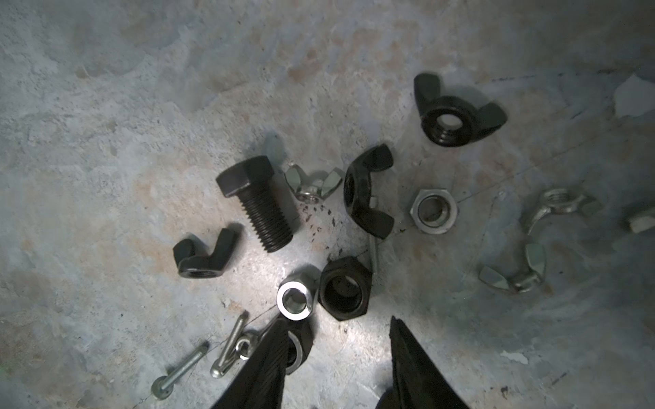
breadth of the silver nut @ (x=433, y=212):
21 mm
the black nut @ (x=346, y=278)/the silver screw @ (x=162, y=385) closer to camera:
the black nut
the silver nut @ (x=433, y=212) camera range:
107 mm
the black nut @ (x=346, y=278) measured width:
23 mm
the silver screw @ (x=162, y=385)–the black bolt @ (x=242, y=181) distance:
127 mm
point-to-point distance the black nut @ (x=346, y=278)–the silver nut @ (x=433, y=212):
50 mm
